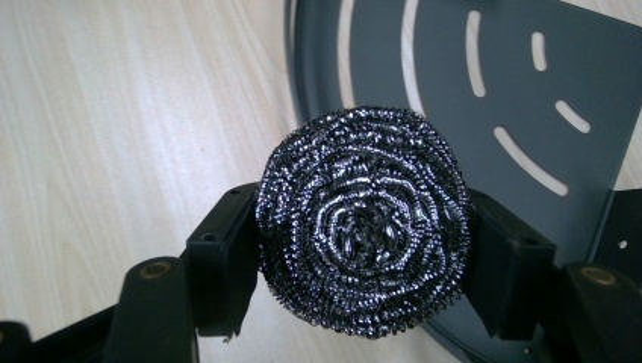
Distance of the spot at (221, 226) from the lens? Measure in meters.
0.072 m.
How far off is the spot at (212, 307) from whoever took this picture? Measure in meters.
0.067 m.
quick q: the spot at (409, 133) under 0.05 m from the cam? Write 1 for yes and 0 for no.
0
